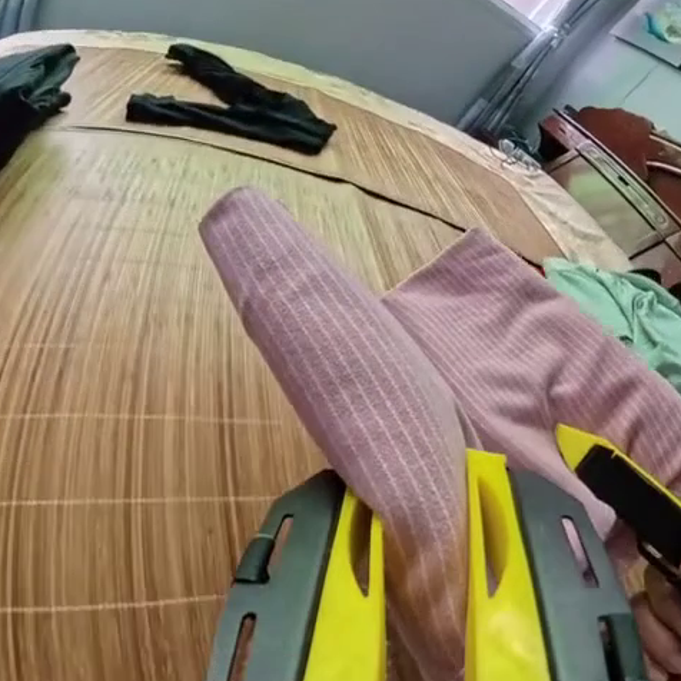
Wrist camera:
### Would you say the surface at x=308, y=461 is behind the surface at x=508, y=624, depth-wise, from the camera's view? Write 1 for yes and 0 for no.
1

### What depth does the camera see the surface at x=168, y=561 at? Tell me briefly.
From the viewpoint of this photo, the surface at x=168, y=561 is 24.9 cm away.

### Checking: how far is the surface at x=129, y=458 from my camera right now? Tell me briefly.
The estimated depth of the surface at x=129, y=458 from the camera is 29.3 cm.

